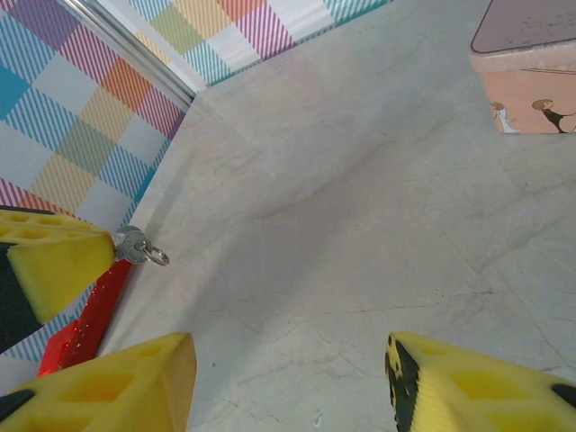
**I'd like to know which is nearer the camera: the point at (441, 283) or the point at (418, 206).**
The point at (441, 283)

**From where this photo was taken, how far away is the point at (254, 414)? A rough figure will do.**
31 cm

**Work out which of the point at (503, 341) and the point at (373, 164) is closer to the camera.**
The point at (503, 341)

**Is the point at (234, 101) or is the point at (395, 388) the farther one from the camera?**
The point at (234, 101)

